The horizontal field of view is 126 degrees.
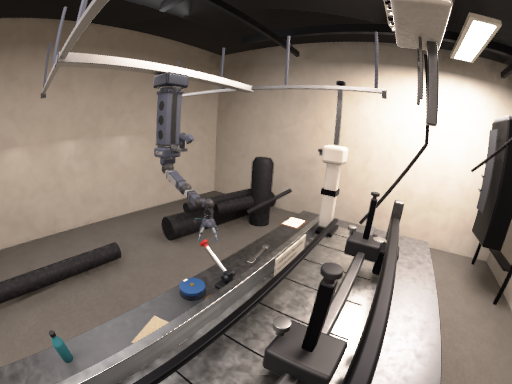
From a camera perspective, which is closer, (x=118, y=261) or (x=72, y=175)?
(x=118, y=261)

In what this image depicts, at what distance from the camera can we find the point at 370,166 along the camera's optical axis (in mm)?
4521

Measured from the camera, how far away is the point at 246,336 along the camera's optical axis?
1073 millimetres

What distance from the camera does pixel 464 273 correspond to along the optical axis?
2.899 meters

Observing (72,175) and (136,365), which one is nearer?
(136,365)

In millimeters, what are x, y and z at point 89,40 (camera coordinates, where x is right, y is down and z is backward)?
(-3281, -2986, -3080)

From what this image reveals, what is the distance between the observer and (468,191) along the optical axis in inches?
131.22

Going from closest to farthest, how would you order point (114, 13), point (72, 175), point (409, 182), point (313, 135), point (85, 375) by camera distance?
1. point (85, 375)
2. point (114, 13)
3. point (72, 175)
4. point (409, 182)
5. point (313, 135)

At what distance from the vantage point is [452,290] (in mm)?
2528

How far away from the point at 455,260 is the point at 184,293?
4975 mm

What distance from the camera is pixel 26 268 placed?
7.297 feet

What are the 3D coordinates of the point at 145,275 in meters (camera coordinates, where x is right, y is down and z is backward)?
(-1.528, 1.155, -2.842)

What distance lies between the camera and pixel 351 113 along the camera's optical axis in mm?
4527

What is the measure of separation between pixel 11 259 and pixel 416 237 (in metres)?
7.818

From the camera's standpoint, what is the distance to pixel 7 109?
2165 mm

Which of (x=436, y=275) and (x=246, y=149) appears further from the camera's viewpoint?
(x=246, y=149)

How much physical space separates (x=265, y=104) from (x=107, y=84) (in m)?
3.799

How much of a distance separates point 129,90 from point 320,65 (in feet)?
14.074

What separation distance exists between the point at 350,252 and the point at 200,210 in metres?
3.167

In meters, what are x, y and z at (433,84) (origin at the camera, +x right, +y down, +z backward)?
(1.837, -1.113, -1.745)

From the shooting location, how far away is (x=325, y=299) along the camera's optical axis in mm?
647

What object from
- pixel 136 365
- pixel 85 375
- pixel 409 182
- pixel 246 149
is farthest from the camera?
pixel 246 149

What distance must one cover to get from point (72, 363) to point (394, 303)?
2104mm
